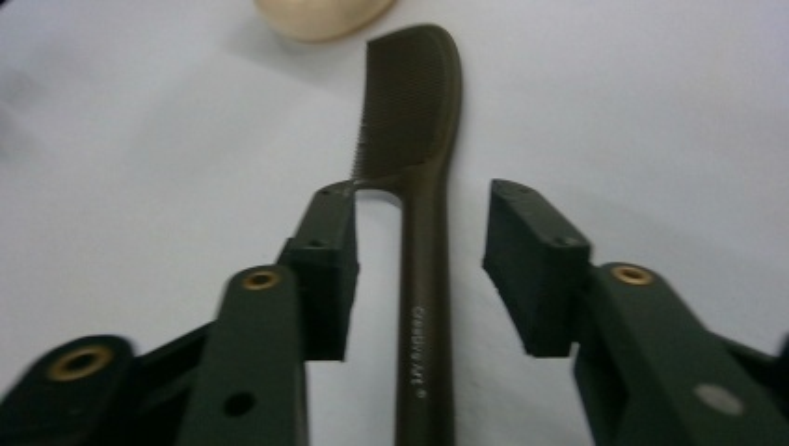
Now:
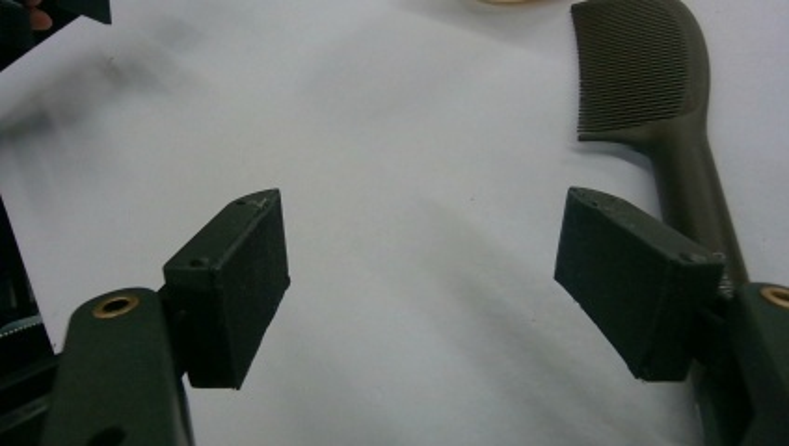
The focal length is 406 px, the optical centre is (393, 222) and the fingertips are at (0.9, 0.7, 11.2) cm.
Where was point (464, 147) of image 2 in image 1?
[262, 201]
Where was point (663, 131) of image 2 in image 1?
[412, 178]
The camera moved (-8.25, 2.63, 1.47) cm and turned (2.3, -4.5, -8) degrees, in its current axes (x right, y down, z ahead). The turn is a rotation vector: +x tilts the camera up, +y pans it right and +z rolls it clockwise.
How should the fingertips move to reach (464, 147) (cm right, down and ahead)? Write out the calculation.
In image 1: (262, 201)
Lens distortion: small
With the camera's turn undone = (262, 201) rotated by (-2.3, 4.5, 8) degrees = (299, 202)
Disparity in x = 299 − 464 = -165 px
Pixels from centre = 299 − 393 = -94 px
Depth = (focal length × move right − pixels from centre × move ahead) / disparity = (406 × (-8.25) − (-94) × 1.47) / (-165) = (-3349.5 − (-138.18)) / (-165) = -3211.32 / (-165) = 19.5 cm
Right of the camera = (x − centre x) × depth / focal length = (464 − 393) × 19.5 / 406 = 3.4 cm
Down from the camera = (y − centre y) × depth / focal length = (147 − 222) × 19.5 / 406 = -3.6 cm
Offset = (right, down, depth) − fingertips = (3.4, -3.6, 19.5) − (0.9, 0.7, 11.2) = (2.5, -4.3, 8.3) cm
Between the fingers? no
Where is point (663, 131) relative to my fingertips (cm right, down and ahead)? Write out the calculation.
In image 1: (412, 178)
Lens distortion: small
With the camera's turn undone = (412, 178) rotated by (-2.3, 4.5, 8) degrees = (449, 199)
Disparity in x = 449 − 663 = -214 px
Pixels from centre = 449 − 393 = 56 px
Depth = (focal length × move right − pixels from centre × move ahead) / disparity = (406 × (-8.25) − 56 × 1.47) / (-214) = (-3349.5 − 82.32) / (-214) = -3431.82 / (-214) = 16.0 cm
Right of the camera = (x − centre x) × depth / focal length = (663 − 393) × 16.0 / 406 = 10.6 cm
Down from the camera = (y − centre y) × depth / focal length = (131 − 222) × 16.0 / 406 = -3.6 cm
Offset = (right, down, depth) − fingertips = (10.6, -3.6, 16.0) − (0.9, 0.7, 11.2) = (9.7, -4.3, 4.8) cm
Between the fingers? no
